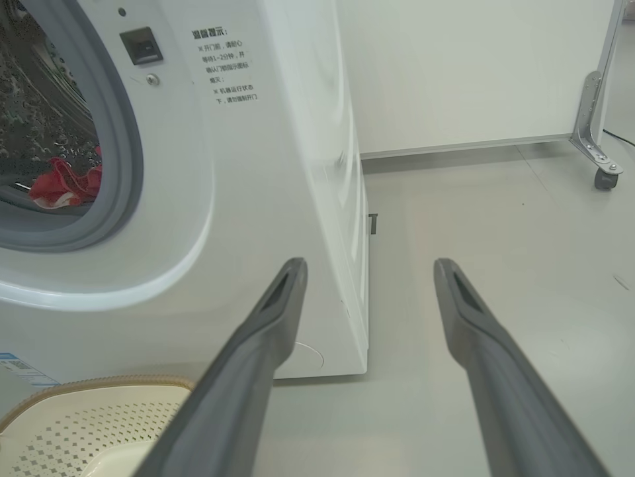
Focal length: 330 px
**Question:** ok so the clothes located at (63, 185) and the spot at pixel (92, 375), which one is further away from the camera in this shot
**Answer:** spot at pixel (92, 375)

**Question:** Quick one: depth of the castor located at (605, 179)? Report lengths in centimetres.
**Answer:** 66.4

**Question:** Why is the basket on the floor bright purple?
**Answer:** It's cream-coloured, not purple.

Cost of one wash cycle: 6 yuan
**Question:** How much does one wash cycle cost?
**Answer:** One wash cycle costs 6 yuan.

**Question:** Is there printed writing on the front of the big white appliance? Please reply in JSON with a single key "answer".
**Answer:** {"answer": "yes"}

**Question:** Estimate depth: the spot at pixel (296, 289). Report lengths in centimetres.
**Answer:** 9.6

**Question:** Is it the machine located at (251, 198) or the spot at pixel (154, 310) that's farther from the camera?
**Answer:** spot at pixel (154, 310)

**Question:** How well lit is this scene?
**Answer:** The scene is brightly and fairly evenly lit.

